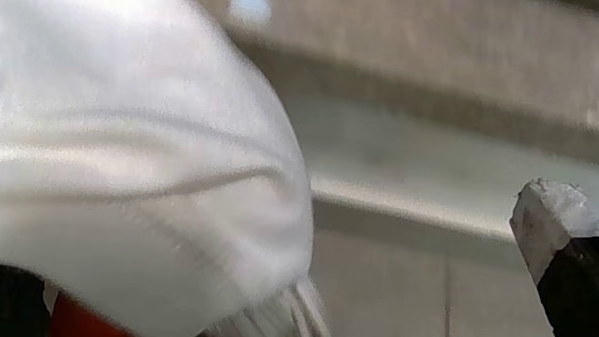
> Find which of the spot at (479, 167) and the spot at (497, 300) lies farther from the camera. Answer in a sentence.
That's the spot at (497, 300).
> The spot at (371, 29) is it farther from camera than the spot at (447, 182)? Yes or no?
no
> Depth reading at the spot at (292, 96)? Answer in a sentence.
The depth is 14.4 inches.
